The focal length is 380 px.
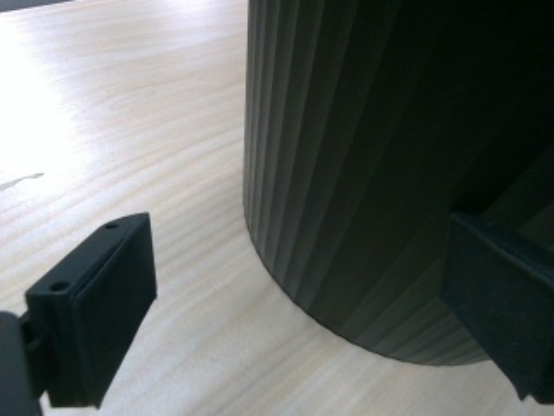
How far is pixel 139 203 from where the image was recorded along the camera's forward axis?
216 millimetres

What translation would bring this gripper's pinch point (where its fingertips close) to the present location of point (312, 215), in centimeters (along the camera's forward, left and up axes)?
(1.3, -0.5, 0.5)

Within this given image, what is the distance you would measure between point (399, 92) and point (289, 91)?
0.032 m

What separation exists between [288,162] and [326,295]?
0.070m

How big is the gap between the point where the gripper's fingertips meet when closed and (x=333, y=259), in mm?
28

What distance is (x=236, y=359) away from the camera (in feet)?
0.562

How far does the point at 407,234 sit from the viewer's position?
100 millimetres

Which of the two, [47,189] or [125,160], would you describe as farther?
[125,160]

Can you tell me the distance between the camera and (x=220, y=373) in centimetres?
16.7

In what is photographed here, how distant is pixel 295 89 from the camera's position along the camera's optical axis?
0.317 feet

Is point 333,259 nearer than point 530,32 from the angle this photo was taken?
No

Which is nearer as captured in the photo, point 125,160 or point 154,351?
point 154,351

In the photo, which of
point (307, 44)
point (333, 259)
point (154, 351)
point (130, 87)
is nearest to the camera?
point (307, 44)

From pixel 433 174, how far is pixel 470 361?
0.443 ft

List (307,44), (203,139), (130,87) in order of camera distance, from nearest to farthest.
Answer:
(307,44), (203,139), (130,87)

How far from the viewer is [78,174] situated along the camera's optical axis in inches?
8.81

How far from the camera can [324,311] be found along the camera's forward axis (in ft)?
0.571

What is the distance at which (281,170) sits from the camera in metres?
0.132

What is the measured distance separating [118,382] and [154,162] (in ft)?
0.431

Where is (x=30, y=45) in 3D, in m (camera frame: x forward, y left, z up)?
(0.299, 0.200, 0.131)

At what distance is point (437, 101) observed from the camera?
0.240ft

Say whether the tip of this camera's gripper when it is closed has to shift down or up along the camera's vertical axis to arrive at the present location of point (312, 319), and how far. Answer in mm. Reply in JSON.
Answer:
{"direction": "down", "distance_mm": 48}

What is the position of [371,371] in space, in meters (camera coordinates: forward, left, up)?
(0.177, -0.044, -0.077)

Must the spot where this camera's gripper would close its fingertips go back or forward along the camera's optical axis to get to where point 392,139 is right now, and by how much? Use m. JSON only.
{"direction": "back", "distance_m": 0.030}

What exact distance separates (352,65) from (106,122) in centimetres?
22.2

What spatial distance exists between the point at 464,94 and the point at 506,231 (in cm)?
3.0

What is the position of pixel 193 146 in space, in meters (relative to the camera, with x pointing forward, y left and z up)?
(0.252, 0.057, 0.041)
